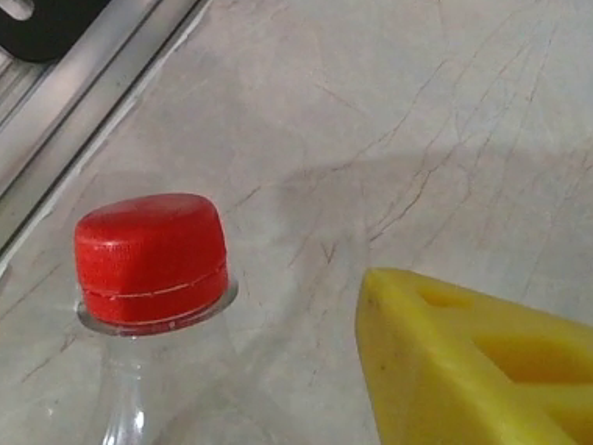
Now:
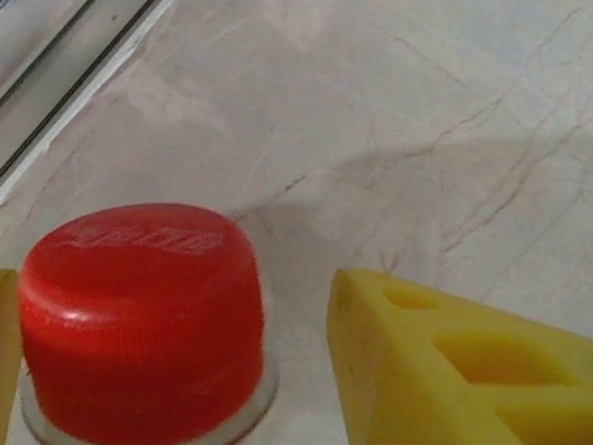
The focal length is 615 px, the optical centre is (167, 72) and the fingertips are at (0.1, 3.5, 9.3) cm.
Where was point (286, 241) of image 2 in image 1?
[250, 235]
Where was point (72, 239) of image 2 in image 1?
[102, 210]
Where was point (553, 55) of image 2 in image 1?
[433, 93]
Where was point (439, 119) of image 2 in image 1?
[354, 142]
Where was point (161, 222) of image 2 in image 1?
[156, 198]
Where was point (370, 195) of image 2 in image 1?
[310, 200]
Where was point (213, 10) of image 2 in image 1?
[186, 72]
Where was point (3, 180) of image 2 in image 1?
[50, 196]
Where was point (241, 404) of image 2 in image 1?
[214, 301]
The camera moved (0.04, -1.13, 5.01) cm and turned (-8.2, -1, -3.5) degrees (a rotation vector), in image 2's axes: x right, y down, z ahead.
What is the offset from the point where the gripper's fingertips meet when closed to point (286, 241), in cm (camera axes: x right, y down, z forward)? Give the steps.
In image 1: (250, 235)
Lens distortion: small
With the camera's turn undone = (250, 235) rotated by (8.2, 1, 3.5) degrees = (251, 149)
Parallax in y = 149 − 241 = -92 px
Pixels from centre = 149 − 72 = 77 px
Depth = (focal length × move down − pixels from centre × move ahead) ÷ parallax = (615 × (-1.13) − 77 × 5.01) ÷ (-92) = (-694.95 − 385.77) ÷ (-92) = -1080.72 ÷ (-92) = 11.7 cm
Right of the camera = (x − centre x) × depth ÷ focal length = (286 − 167) × 11.7 ÷ 615 = 2.3 cm
Down from the camera = (y − centre y) × depth ÷ focal length = (241 − 72) × 11.7 ÷ 615 = 3.2 cm
Offset = (right, down, depth) − fingertips = (2.3, 3.2, 11.7) − (0.1, 3.5, 9.3) = (2.2, -0.3, 2.4) cm
Between the fingers? no
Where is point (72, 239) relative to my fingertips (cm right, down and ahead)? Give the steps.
In image 1: (102, 210)
Lens distortion: small
With the camera's turn undone = (102, 210) rotated by (8.2, 1, 3.5) degrees = (109, 116)
Parallax in y = 116 − 239 = -123 px
Pixels from centre = 116 − 72 = 44 px
Depth = (focal length × move down − pixels from centre × move ahead) ÷ parallax = (615 × (-1.13) − 44 × 5.01) ÷ (-123) = (-694.95 − 220.44) ÷ (-123) = -915.39 ÷ (-123) = 7.4 cm
Right of the camera = (x − centre x) × depth ÷ focal length = (72 − 167) × 7.4 ÷ 615 = -1.1 cm
Down from the camera = (y − centre y) × depth ÷ focal length = (239 − 72) × 7.4 ÷ 615 = 2.0 cm
Offset = (right, down, depth) − fingertips = (-1.1, 2.0, 7.4) − (0.1, 3.5, 9.3) = (-1.2, -1.5, -1.9) cm
Between the fingers? no
